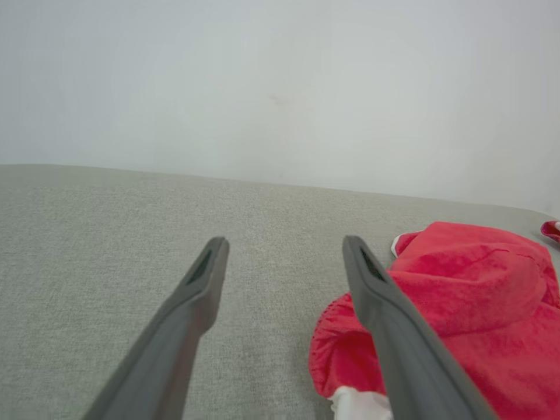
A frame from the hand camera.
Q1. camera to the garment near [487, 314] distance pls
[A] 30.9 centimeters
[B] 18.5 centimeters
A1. B

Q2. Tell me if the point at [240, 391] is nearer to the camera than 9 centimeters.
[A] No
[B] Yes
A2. A

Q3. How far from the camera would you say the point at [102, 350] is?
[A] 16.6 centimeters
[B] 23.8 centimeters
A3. A

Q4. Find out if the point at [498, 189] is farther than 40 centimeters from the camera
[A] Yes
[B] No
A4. A

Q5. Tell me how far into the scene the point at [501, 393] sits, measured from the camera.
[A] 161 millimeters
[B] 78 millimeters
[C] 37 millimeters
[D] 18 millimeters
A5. A

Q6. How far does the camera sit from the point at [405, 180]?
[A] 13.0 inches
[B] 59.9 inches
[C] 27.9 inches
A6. C

